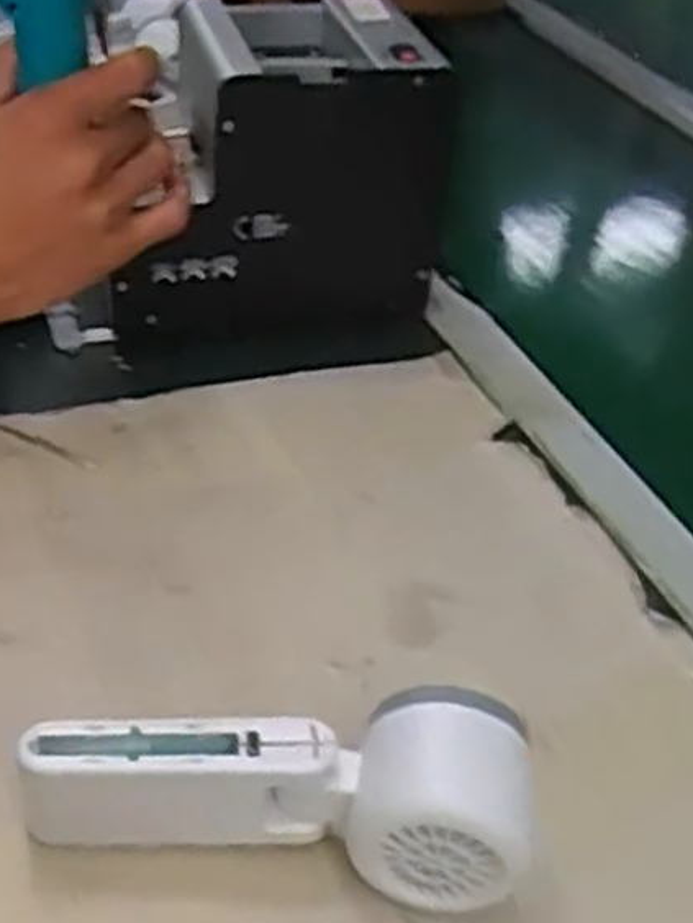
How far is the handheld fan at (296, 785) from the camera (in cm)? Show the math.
Edges: (20, 798), (533, 798)
True span ≈ 17.1 cm
Span in pixels = 533 - 20 = 513 px
Focal length ≈ 1210 px
Distance = focal length · true span / span in pixels = 1210 · 17.1 / 513 = 40.3 cm
